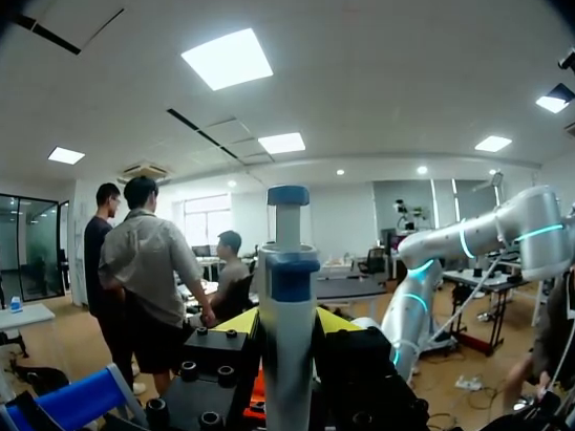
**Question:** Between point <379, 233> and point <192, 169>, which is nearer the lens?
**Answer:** Point <192, 169>, it seems.

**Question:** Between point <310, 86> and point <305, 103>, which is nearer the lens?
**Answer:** Point <310, 86>, it seems.

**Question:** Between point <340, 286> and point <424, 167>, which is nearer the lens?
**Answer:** Point <340, 286>, it seems.

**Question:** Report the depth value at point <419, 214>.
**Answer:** Estimated at 2.09 meters.

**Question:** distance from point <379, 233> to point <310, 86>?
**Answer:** It's about 4.06 meters.

